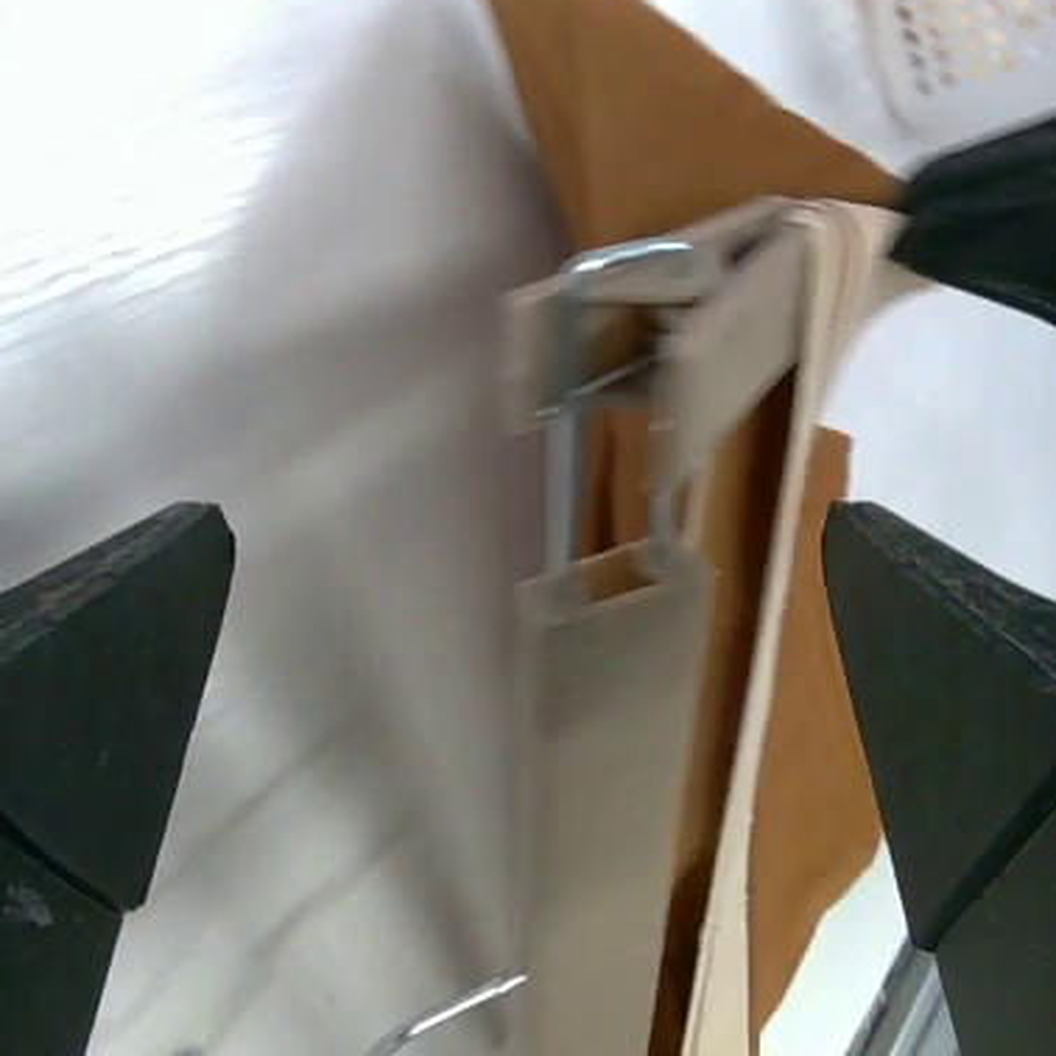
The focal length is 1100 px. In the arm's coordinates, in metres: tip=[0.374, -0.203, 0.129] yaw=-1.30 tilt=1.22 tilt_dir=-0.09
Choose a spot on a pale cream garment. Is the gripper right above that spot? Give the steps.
Pale cream garment: pixel (853, 280)
Spot straight below the gripper: (523, 519)
Error right in the image ≈ 0.040 m
Error up in the image ≈ 0.036 m
Image right, in the arm's axes = (cos(yaw), sin(yaw)) = (cos(-1.30), sin(-1.30)) = (0.267, -0.964)
Image up, in the arm's axes = (-sin(yaw), cos(yaw)) = (0.964, 0.267)
Move = error right × image right + error up × image up = 0.040 × (0.267, -0.964) + 0.036 × (0.964, 0.267) = (0.045, -0.029) m
Goal = tip + move = (0.374, -0.203) + (0.045, -0.029) = (0.419, -0.232) m
Distance to move = √(0.045² + (-0.029)²) = 0.054 m
Lined up (within 0.02 m)? 0.054 ≥ 0.02, so no
